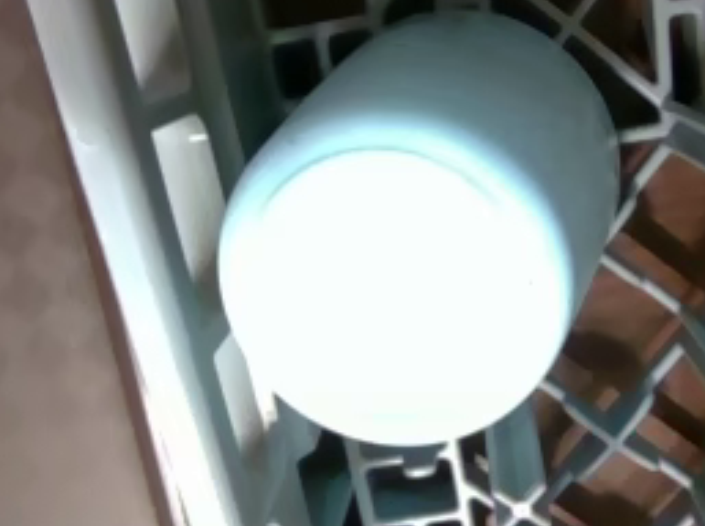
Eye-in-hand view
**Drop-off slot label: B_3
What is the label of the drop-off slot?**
The drop-off slot label is B_3.

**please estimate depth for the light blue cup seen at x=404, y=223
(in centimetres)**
Approximately 13.2 centimeters.

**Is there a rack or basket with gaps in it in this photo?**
Yes, there is a rack with open gaps.

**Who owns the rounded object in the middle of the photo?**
Can't tell from the photo.

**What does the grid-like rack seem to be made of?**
It looks like plastic.

